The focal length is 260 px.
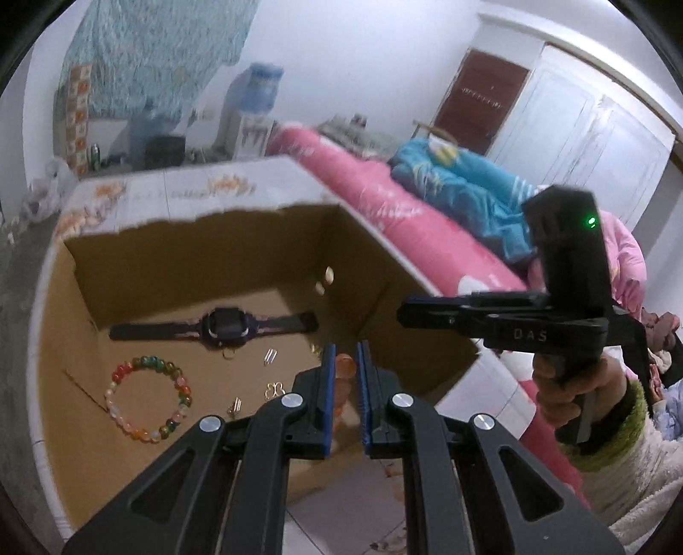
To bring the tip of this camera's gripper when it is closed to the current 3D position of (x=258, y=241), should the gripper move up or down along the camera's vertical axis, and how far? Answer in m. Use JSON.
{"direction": "up", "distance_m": 0.081}

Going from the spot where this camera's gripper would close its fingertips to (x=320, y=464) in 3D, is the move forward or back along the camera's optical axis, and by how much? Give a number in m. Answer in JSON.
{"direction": "forward", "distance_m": 0.061}

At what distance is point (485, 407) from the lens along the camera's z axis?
282 mm

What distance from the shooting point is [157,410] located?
16.8 centimetres

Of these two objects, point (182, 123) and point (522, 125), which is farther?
point (522, 125)

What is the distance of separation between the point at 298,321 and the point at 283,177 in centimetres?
40.0

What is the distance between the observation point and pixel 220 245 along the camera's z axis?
0.225 meters

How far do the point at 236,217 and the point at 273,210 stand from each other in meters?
0.040

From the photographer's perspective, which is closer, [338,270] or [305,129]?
[338,270]

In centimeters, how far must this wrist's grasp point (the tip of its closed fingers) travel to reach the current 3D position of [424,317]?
7.2

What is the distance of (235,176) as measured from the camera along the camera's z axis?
1.674ft

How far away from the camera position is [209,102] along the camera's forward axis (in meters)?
1.367

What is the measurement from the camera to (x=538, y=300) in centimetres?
16.4

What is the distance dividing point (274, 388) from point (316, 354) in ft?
0.208

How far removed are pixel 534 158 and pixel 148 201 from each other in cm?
280.5

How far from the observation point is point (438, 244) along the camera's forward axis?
1.633ft

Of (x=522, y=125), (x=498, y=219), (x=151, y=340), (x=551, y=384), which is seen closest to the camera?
(x=551, y=384)

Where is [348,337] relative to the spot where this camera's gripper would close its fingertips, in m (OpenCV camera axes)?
(0.008, 0.024, 0.175)

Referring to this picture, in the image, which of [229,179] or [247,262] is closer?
[247,262]

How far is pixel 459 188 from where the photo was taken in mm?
639

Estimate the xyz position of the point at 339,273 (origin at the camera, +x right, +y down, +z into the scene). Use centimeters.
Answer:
(-0.3, -1.8, 32.0)

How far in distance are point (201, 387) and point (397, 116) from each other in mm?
2849

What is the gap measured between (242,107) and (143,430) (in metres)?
1.973

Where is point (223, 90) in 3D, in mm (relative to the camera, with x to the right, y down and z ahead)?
(-859, -1426, 1357)

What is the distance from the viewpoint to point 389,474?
20.3cm

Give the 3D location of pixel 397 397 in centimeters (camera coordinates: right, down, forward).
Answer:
(1.8, 3.5, 7.8)

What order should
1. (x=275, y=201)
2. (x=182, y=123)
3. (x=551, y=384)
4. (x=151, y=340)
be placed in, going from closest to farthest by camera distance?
1. (x=551, y=384)
2. (x=151, y=340)
3. (x=275, y=201)
4. (x=182, y=123)
